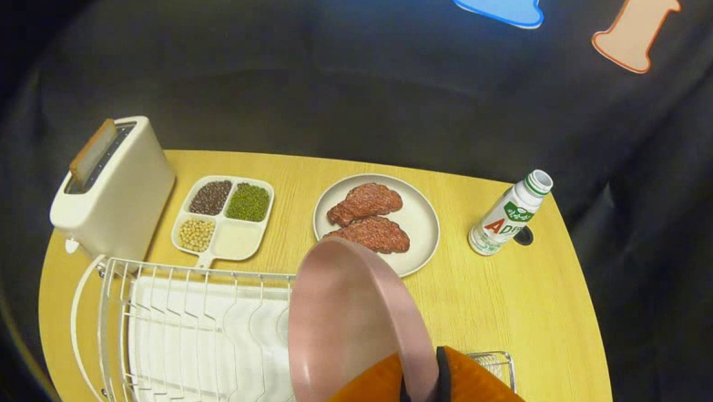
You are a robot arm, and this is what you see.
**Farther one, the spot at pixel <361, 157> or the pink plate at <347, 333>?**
My answer is the spot at pixel <361, 157>.

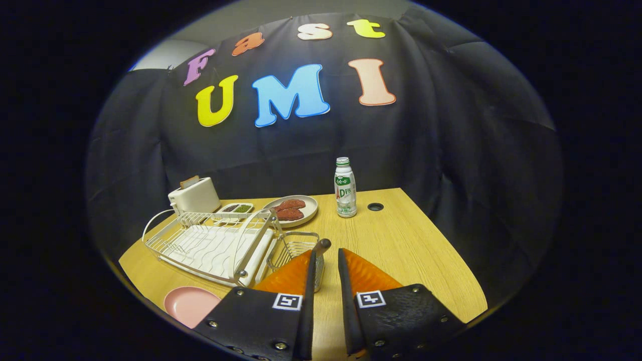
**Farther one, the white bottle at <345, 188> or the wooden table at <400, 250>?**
My answer is the white bottle.

